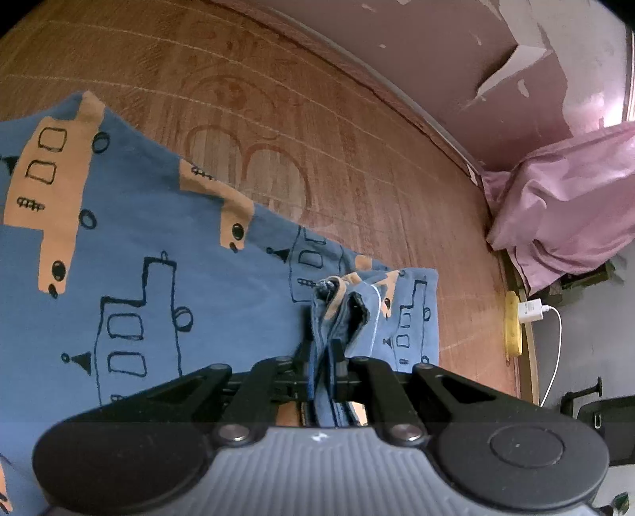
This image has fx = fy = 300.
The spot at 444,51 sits 0.351 m from the camera.
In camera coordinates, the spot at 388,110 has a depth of 0.371 m.
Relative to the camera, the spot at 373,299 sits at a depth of 0.171 m.
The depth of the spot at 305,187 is 0.216 m.
